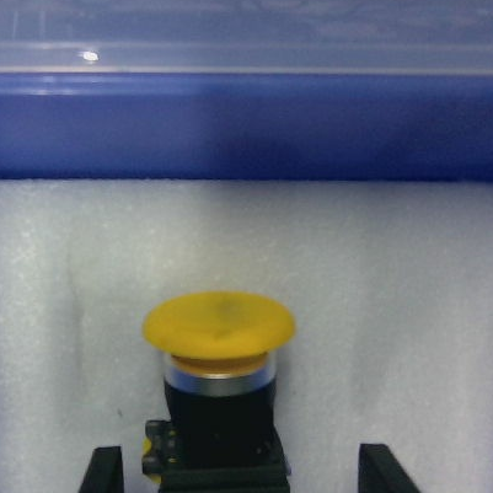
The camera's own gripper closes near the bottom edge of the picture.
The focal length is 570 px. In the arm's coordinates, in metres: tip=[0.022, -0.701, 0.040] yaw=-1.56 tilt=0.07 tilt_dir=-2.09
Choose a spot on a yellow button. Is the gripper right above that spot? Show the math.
Yellow button: at (208, 325)
Spot straight below the gripper: (238, 473)
Error right in the image ≈ -0.009 m
Error up in the image ≈ 0.046 m
Image right, in the arm's axes = (cos(yaw), sin(yaw)) = (cos(-1.56), sin(-1.56)) = (0.011, -1.000)
Image up, in the arm's axes = (-sin(yaw), cos(yaw)) = (1.000, 0.011)
Move = error right × image right + error up × image up = -0.009 × (0.011, -1.000) + 0.046 × (1.000, 0.011) = (0.046, 0.010) m
New position = tip + move = (0.022, -0.701) + (0.046, 0.010) = (0.068, -0.691) m
Length of the move = √(0.046² + 0.010²) = 0.047 m
Lined up (within 0.02 m)? 0.047 ≥ 0.02, so no
